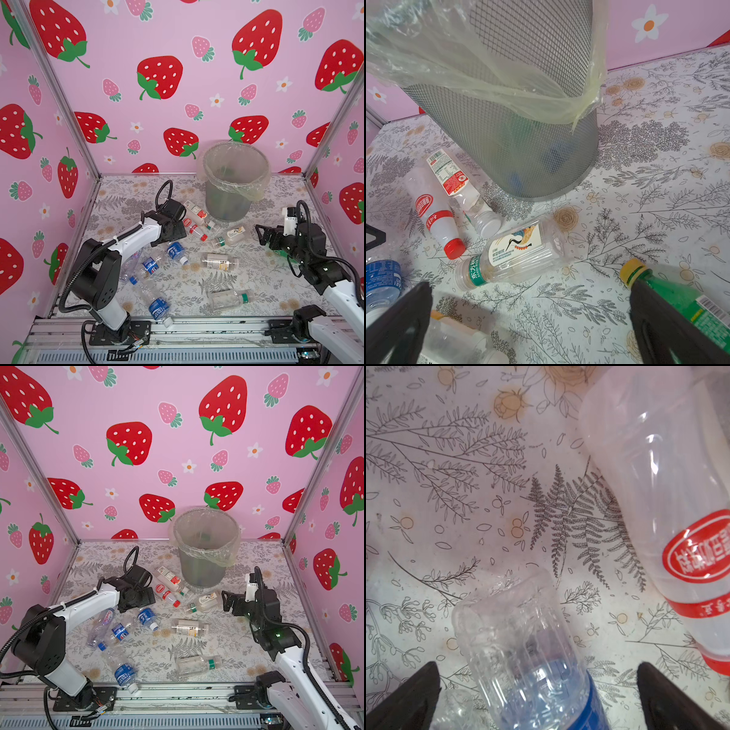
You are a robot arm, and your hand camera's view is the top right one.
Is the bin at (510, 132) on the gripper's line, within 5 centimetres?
yes
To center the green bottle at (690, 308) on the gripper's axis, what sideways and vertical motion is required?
14.0 centimetres to the right, 8.7 centimetres down
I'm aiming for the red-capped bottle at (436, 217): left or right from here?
left
